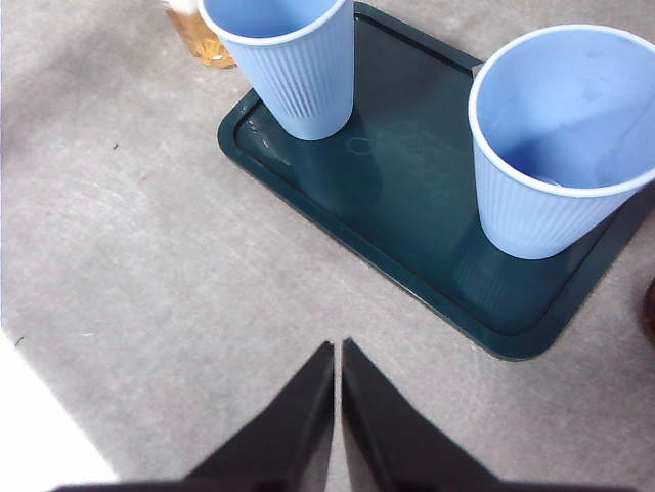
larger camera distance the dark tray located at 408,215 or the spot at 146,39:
the spot at 146,39
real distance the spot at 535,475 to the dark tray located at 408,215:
16 cm
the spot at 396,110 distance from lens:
33 cm
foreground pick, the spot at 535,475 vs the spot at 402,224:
the spot at 535,475
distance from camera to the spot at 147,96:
38 cm
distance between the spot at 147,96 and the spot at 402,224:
24 cm
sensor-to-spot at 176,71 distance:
39 cm
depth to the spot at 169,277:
32 cm
